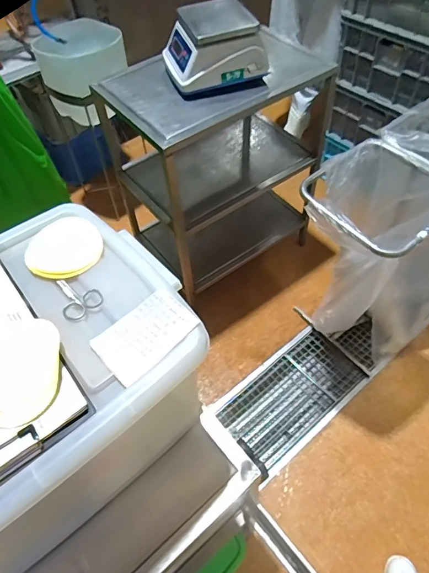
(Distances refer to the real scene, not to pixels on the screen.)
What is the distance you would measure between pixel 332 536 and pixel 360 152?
1097mm

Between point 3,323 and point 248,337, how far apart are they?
4.075 ft

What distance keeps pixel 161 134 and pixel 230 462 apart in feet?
2.648

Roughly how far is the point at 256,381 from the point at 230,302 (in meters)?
0.337

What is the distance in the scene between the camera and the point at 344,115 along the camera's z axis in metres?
1.788

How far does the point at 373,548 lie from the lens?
1.210 m

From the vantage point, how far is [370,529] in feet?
4.054

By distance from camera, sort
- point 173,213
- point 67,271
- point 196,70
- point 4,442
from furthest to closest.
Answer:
point 173,213, point 196,70, point 67,271, point 4,442

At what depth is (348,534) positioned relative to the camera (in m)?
1.235

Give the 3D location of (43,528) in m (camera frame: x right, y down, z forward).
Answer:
(-0.236, 0.334, 0.579)

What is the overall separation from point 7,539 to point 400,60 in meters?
1.738

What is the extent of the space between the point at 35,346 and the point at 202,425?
0.317 meters

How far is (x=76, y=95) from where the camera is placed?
1.608 meters

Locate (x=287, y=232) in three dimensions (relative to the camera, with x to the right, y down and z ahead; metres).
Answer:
(0.303, -0.227, 1.747)

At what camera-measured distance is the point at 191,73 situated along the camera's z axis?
111.8 centimetres

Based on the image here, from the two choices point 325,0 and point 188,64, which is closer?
point 188,64

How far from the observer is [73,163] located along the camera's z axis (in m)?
1.982

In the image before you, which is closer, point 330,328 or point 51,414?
point 51,414

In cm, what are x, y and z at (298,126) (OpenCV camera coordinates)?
(43.9, -83.4, 218.6)

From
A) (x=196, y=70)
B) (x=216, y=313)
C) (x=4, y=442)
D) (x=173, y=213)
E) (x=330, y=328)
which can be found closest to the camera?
(x=4, y=442)

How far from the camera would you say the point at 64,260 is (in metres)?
0.544

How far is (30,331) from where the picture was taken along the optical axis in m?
0.462

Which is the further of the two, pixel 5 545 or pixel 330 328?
pixel 330 328
